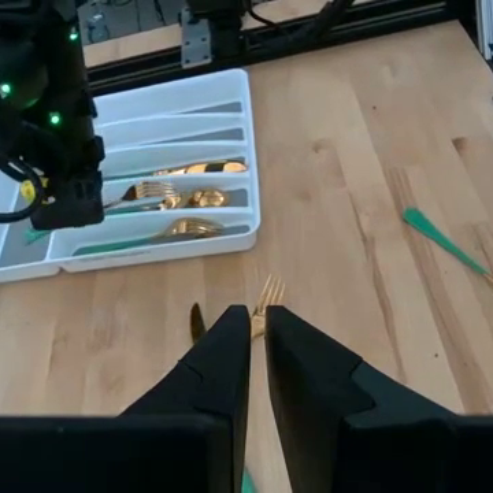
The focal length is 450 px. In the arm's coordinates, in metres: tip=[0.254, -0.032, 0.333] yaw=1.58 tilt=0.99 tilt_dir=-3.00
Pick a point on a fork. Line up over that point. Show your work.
Fork: pixel (273, 292)
Where the gripper would land: below the image
Offset right in the image ~ -0.018 m
Offset up in the image ~ 0.205 m
Image right, in the arm's axes = (cos(yaw), sin(yaw)) = (cos(1.58), sin(1.58)) = (-0.009, 1.000)
Image up, in the arm's axes = (-sin(yaw), cos(yaw)) = (-1.000, -0.009)
Move = offset right * image right + offset up * image up = -0.018 * (-0.009, 1.000) + 0.205 * (-1.000, -0.009) = (-0.205, -0.020) m
Target = tip + move = (0.254, -0.032) + (-0.205, -0.020) = (0.049, -0.052) m
Distance to move = sqrt((-0.205)**2 + (-0.020)**2) = 0.206 m
Lined up to begin with (within 0.02 m)? 0.206 >= 0.02, so no
